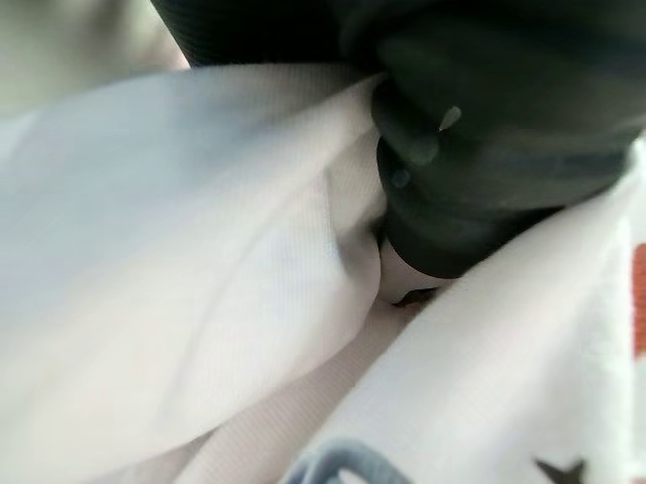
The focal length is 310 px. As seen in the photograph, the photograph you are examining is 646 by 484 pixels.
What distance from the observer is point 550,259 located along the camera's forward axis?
68 millimetres

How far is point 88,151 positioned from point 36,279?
0.03 metres

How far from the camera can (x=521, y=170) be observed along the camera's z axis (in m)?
0.06

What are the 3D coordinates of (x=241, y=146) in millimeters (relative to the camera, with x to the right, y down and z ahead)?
(-22, -28, 78)

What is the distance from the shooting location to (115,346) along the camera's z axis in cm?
7.7

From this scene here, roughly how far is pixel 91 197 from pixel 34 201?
1.4 centimetres

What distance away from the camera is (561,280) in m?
0.07

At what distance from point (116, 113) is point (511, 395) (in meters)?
0.12

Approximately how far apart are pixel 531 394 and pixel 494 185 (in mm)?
42

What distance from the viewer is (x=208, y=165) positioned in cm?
7.8

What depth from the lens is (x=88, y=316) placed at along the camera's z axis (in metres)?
0.07

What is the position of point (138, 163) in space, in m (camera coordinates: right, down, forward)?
(-0.048, -0.024, 0.079)

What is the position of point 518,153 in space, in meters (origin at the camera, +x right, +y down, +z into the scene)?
(0.034, -0.019, 0.055)

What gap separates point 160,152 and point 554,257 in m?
0.10

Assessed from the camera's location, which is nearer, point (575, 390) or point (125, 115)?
point (575, 390)

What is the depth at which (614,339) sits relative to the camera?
6.4 centimetres

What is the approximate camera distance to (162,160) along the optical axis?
3.11 inches

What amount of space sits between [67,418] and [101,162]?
0.06m

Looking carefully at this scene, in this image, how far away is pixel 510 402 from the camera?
0.06 metres
